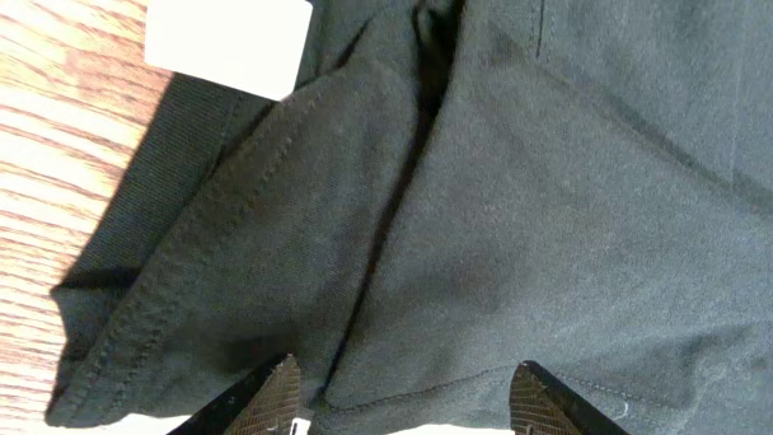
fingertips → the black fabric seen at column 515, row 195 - 6.8 centimetres.
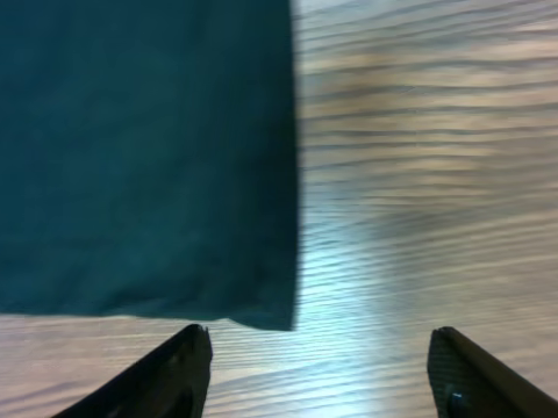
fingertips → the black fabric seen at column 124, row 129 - 12.7 centimetres.
